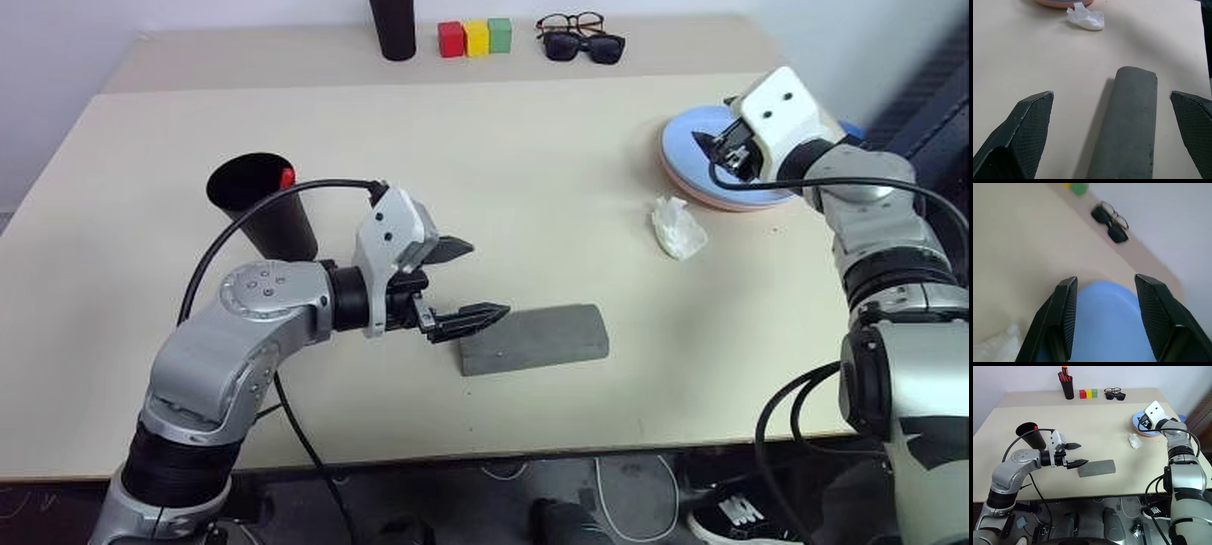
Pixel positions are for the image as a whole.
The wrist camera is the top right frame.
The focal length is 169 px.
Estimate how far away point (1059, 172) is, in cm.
15.8
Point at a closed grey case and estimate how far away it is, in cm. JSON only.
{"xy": [1128, 124], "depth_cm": 16.8}
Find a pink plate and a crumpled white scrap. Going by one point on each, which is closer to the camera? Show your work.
Pink plate: at (1060, 3), depth ~ 37.4 cm
Crumpled white scrap: at (1085, 17), depth ~ 33.3 cm
Depths: 33.3 < 37.4
Closer: crumpled white scrap
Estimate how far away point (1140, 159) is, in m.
0.145
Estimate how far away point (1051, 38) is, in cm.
31.4
